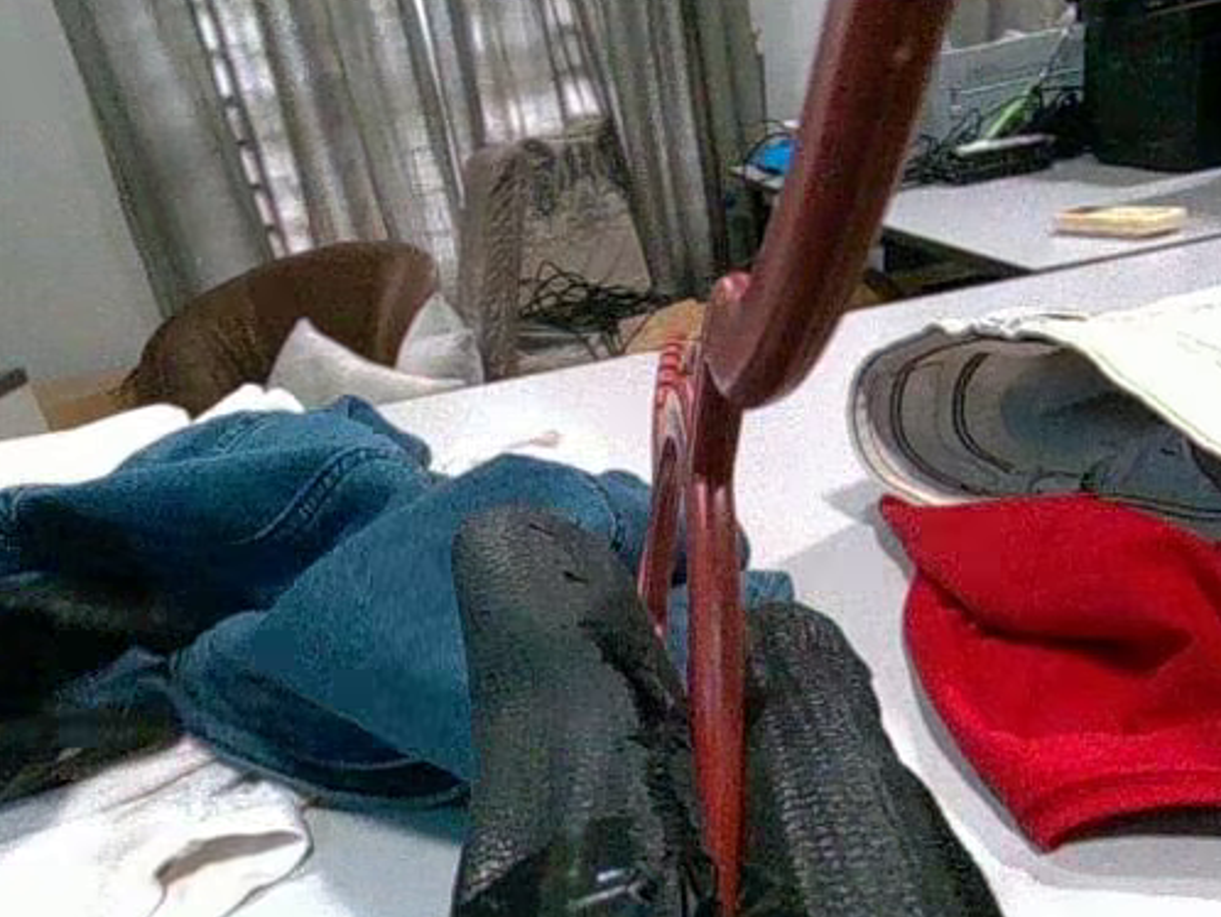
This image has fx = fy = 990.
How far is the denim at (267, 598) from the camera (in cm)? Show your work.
Actual size ≈ 13.2 cm
Endpoints: (224, 755), (319, 410)
Size in the image = √((319 − 224)² + (755 − 410)²) = 358 px
Distance = focal length × actual size ÷ size in the image = 990 × 13.2 ÷ 358 = 36.5 cm
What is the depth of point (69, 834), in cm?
34.2
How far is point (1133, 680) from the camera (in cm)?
31.9
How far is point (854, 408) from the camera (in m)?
0.468
